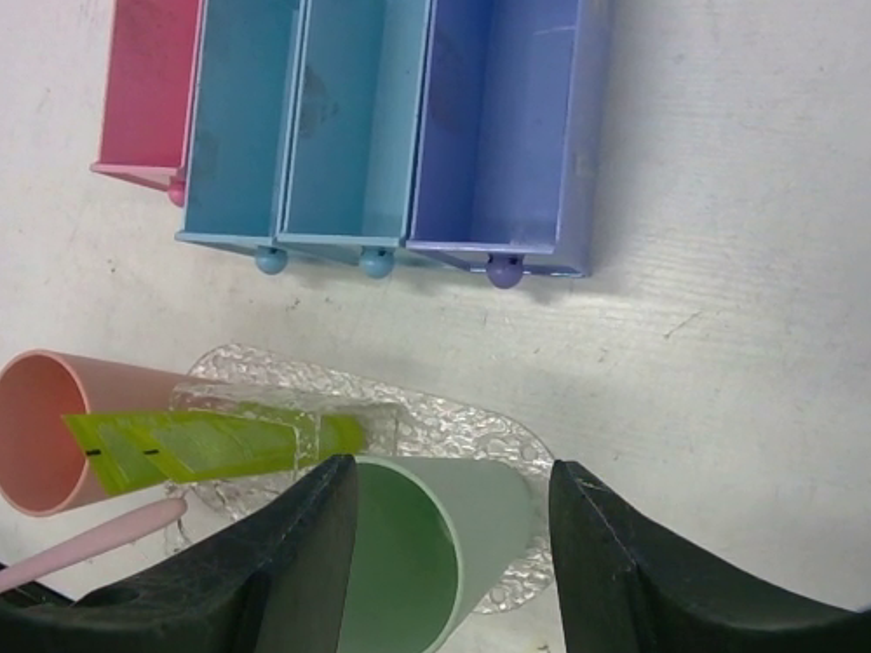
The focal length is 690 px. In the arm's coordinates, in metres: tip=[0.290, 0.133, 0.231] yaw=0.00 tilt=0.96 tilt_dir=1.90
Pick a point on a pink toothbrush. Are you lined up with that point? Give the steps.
Pink toothbrush: pixel (136, 525)
Where the gripper would land if it went straight down: (636, 430)
Offset right in the image ≈ -0.234 m
Offset up in the image ≈ -0.050 m
Image right, in the arm's axes = (cos(yaw), sin(yaw)) = (cos(0.00), sin(0.00)) = (1.000, 0.000)
Image up, in the arm's axes = (-sin(yaw), cos(yaw)) = (0.000, 1.000)
Move = offset right × image right + offset up × image up = -0.234 × (1.000, 0.000) + (-0.050) × (0.000, 1.000) = (-0.234, -0.050) m
Goal = tip + move = (0.290, 0.133) + (-0.234, -0.050) = (0.056, 0.083) m
Distance to move = √((-0.234)² + (-0.050)²) = 0.239 m
Lined up (within 0.02 m)? 0.239 ≥ 0.02, so no
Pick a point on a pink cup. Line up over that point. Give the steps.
Pink cup: pixel (39, 467)
Where the gripper would land if it went straight down: (636, 430)
Offset right in the image ≈ -0.318 m
Offset up in the image ≈ -0.025 m
Image right, in the arm's axes = (cos(yaw), sin(yaw)) = (cos(0.00), sin(0.00)) = (1.000, 0.000)
Image up, in the arm's axes = (-sin(yaw), cos(yaw)) = (0.000, 1.000)
Move = offset right × image right + offset up × image up = -0.318 × (1.000, 0.000) + (-0.025) × (0.000, 1.000) = (-0.318, -0.025) m
Goal = tip + move = (0.290, 0.133) + (-0.318, -0.025) = (-0.028, 0.108) m
Distance to move = √((-0.318)² + (-0.025)²) = 0.319 m
Already lined up (within 0.02 m)? 0.319 ≥ 0.02, so no
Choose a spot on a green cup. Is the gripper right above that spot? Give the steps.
Green cup: pixel (399, 599)
Where the gripper would land if it went straight down: (636, 430)
Offset right in the image ≈ -0.093 m
Offset up in the image ≈ -0.077 m
Image right, in the arm's axes = (cos(yaw), sin(yaw)) = (cos(0.00), sin(0.00)) = (1.000, 0.000)
Image up, in the arm's axes = (-sin(yaw), cos(yaw)) = (0.000, 1.000)
Move = offset right × image right + offset up × image up = -0.093 × (1.000, 0.000) + (-0.077) × (0.000, 1.000) = (-0.093, -0.077) m
Goal = tip + move = (0.290, 0.133) + (-0.093, -0.077) = (0.197, 0.056) m
Distance to move = √((-0.093)² + (-0.077)²) = 0.121 m
Lined up (within 0.02 m)? 0.121 ≥ 0.02, so no
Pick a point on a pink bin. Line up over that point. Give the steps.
Pink bin: pixel (150, 72)
Where the gripper would land if it went straight down: (636, 430)
Offset right in the image ≈ -0.295 m
Offset up in the image ≈ 0.223 m
Image right, in the arm's axes = (cos(yaw), sin(yaw)) = (cos(0.00), sin(0.00)) = (1.000, 0.000)
Image up, in the arm's axes = (-sin(yaw), cos(yaw)) = (0.000, 1.000)
Move = offset right × image right + offset up × image up = -0.295 × (1.000, 0.000) + 0.223 × (0.000, 1.000) = (-0.295, 0.223) m
Goal = tip + move = (0.290, 0.133) + (-0.295, 0.223) = (-0.005, 0.356) m
Distance to move = √((-0.295)² + 0.223²) = 0.370 m
Already lined up (within 0.02 m)? 0.370 ≥ 0.02, so no
